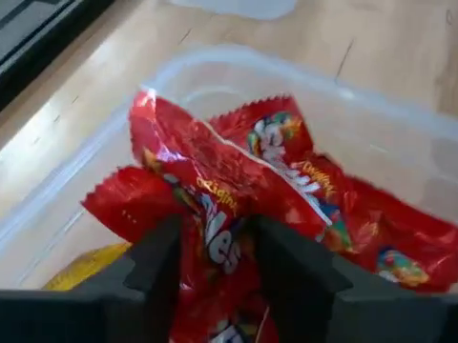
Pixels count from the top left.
Robot self-check: advance 0.035 meters in gripper direction; still short of the container at (x=416, y=124)?
=> yes
Quick one: lateral offset from the jaws to the container at (x=416, y=124)? Answer in metres. A rough figure will do. Digits only. Count left as positive.
=> -0.12
Based on the wrist camera, what up or down move of the end effector aligns it with the container at (x=416, y=124)? Answer in metres. A rough figure will do. Digits only. Use signs: + is down.
=> -0.02
How much must you move, and which ways, to put your fingers on the red packets at (x=235, y=181)? Answer in metres. A rough figure will do. Digits only. Use signs: + is left and down and forward.
=> 0.00, -0.02, 0.00
How far are the gripper fingertips from the red packet at (x=210, y=186)? Answer in metres. A rough figure will do. Digits only.
=> 0.02
